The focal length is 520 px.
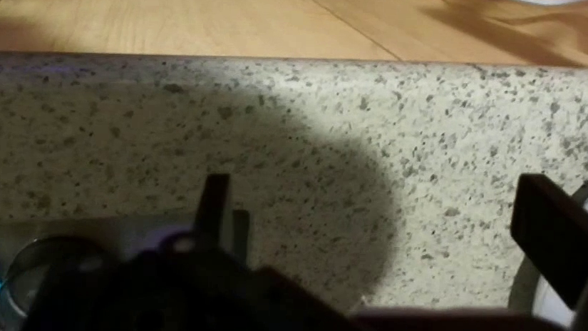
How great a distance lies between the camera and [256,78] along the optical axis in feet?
0.977

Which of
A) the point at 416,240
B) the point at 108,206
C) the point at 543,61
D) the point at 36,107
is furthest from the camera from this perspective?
the point at 543,61

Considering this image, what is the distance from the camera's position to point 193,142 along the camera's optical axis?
0.301m

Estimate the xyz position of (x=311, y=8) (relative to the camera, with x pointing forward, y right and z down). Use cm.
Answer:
(62.7, 2.1, -19.1)

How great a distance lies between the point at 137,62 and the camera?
0.283 m

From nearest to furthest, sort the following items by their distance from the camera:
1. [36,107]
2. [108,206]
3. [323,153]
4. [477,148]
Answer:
[36,107] → [108,206] → [323,153] → [477,148]

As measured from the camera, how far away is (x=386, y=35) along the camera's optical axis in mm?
539

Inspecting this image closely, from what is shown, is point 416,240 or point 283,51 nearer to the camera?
point 416,240

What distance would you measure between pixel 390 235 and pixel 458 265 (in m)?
0.069

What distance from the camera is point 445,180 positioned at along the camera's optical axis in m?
0.363

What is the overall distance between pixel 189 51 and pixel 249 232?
0.538ft

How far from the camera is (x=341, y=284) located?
38.4 centimetres

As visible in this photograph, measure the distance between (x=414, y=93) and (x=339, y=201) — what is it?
85mm

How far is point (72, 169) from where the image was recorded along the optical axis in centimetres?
29.0

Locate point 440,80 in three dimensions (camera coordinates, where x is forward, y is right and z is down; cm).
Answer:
(33.1, 9.2, -5.4)

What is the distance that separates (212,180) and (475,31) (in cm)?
53.1

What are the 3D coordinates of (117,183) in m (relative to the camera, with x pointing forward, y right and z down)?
(0.301, -0.103, 0.010)

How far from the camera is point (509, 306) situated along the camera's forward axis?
0.440 metres

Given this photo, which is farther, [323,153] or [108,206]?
[323,153]

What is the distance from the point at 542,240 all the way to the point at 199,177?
0.208 meters

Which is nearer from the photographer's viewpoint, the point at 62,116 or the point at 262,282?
the point at 262,282

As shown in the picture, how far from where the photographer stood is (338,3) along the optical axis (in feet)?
2.256

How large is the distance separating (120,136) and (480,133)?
0.230m
